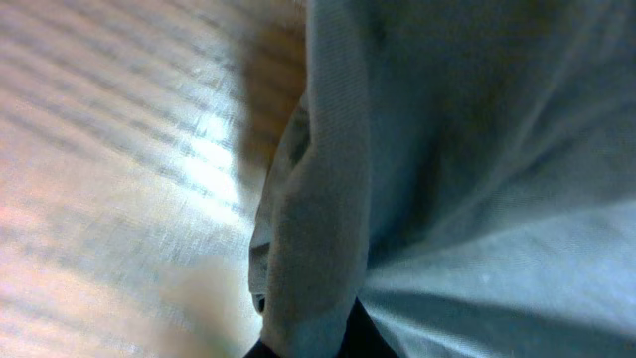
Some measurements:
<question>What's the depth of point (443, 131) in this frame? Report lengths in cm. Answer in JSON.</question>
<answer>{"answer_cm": 9.1}</answer>
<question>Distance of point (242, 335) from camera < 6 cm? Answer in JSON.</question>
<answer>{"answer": false}</answer>
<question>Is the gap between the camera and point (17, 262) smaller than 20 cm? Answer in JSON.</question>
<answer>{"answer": true}</answer>
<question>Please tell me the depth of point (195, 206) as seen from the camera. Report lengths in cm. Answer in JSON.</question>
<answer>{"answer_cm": 9.7}</answer>
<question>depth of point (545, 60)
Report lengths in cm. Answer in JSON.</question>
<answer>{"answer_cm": 8.2}</answer>
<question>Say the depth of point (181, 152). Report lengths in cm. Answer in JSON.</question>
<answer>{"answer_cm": 8.9}</answer>
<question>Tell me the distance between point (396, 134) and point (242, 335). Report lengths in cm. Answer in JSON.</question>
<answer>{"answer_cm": 9.3}</answer>
